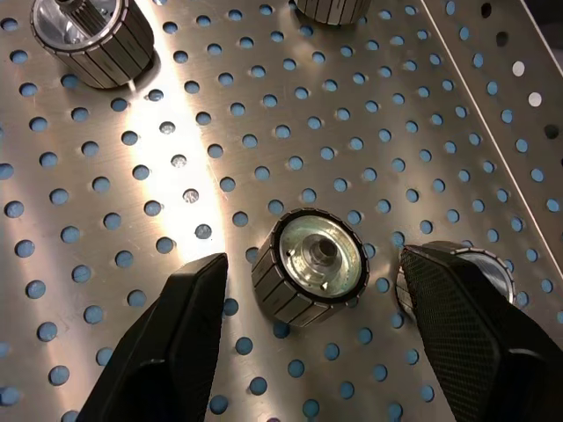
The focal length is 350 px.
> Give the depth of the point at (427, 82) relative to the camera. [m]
The point at (427, 82) appears at a camera distance of 0.183 m.
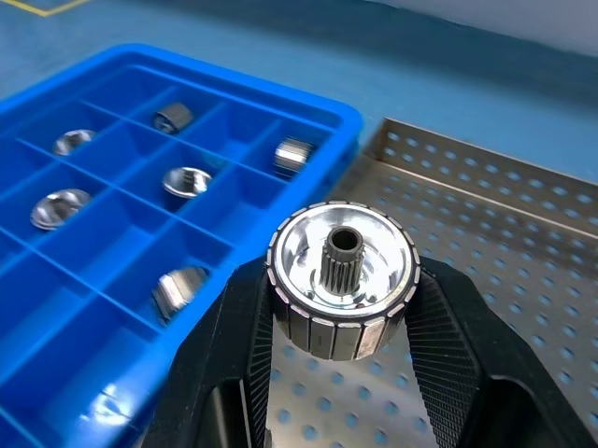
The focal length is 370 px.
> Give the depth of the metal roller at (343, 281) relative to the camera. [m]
The metal roller at (343, 281) appears at a camera distance of 0.083 m.
